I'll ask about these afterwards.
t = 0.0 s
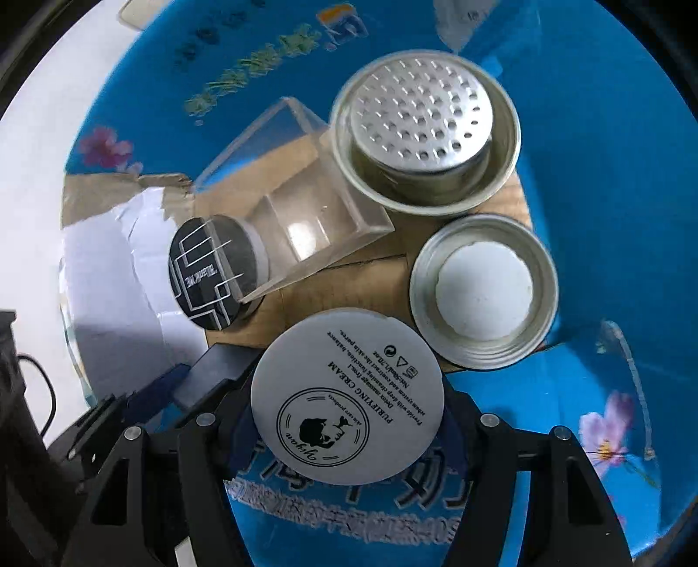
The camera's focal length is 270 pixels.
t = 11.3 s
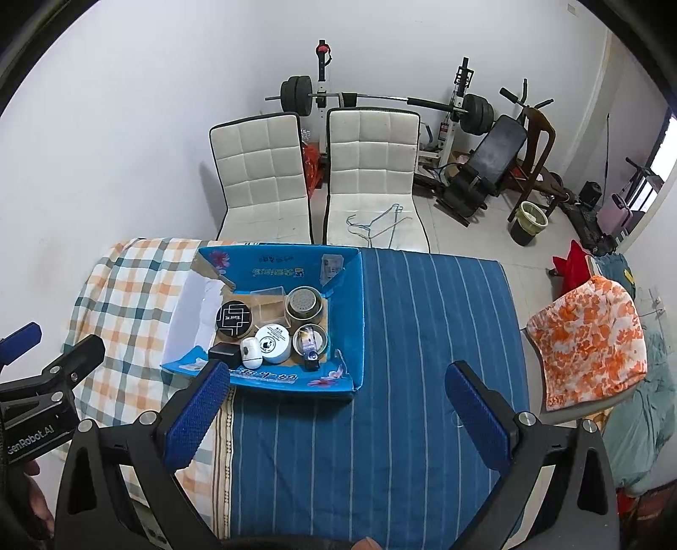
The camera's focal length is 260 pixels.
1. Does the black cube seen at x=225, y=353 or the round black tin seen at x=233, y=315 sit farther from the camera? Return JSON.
{"result": "round black tin"}
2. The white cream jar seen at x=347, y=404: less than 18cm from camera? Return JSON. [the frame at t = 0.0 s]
{"result": true}
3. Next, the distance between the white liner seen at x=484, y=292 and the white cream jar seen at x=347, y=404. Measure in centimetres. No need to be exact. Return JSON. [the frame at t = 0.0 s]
{"result_cm": 8}
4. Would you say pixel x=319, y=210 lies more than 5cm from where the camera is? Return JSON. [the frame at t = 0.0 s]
{"result": true}
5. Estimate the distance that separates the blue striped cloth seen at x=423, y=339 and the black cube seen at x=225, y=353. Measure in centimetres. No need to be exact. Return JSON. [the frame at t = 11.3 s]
{"result_cm": 38}
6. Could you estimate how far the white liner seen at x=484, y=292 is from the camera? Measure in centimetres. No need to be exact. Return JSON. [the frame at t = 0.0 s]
{"result_cm": 11}
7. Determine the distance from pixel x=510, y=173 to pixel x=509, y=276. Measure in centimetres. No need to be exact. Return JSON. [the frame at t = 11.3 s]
{"result_cm": 86}
